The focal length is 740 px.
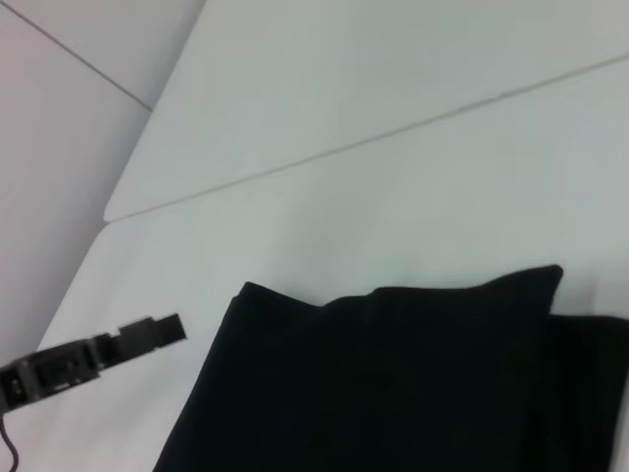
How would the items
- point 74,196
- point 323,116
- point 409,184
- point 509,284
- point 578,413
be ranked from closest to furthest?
1. point 578,413
2. point 509,284
3. point 409,184
4. point 323,116
5. point 74,196

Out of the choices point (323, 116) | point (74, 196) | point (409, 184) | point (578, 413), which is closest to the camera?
point (578, 413)

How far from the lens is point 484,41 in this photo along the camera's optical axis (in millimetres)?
492

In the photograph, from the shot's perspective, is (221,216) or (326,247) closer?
(326,247)

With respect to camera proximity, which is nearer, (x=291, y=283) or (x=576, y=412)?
(x=576, y=412)

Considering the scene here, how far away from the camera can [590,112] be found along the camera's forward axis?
386 millimetres

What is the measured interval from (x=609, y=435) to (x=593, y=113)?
0.175 m

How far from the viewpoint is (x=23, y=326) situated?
34.66 inches

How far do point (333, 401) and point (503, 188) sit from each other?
150 mm

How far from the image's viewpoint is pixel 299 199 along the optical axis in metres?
0.566

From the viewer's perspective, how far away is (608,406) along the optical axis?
29.1 centimetres

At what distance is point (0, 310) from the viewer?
865 mm

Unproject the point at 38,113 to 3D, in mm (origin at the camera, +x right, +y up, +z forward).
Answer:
(-325, 145, 903)

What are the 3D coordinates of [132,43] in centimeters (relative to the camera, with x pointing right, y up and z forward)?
(-23.6, 25.0, 98.4)

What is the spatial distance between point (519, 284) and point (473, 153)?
11.5 centimetres

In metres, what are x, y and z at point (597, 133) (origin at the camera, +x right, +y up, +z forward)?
(0.144, 0.052, 0.374)

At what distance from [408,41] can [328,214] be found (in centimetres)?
15.4

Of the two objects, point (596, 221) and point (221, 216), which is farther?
point (221, 216)

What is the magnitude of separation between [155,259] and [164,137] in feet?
0.723

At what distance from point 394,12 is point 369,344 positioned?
313 mm

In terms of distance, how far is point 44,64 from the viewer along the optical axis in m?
0.911

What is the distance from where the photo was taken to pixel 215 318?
0.564 meters

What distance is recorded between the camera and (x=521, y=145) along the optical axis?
411 mm
